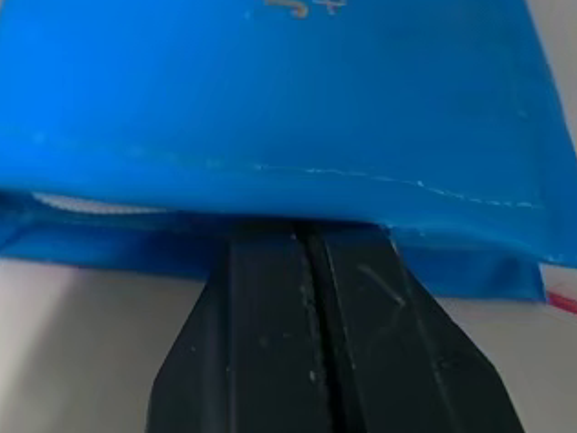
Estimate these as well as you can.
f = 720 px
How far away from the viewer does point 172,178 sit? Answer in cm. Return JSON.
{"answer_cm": 8.4}
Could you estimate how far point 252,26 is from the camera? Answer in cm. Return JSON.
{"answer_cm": 10.2}
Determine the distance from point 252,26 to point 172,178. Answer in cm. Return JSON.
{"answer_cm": 3.0}
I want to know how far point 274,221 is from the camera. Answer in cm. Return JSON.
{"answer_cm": 8.5}
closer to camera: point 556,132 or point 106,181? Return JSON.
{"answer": "point 106,181"}
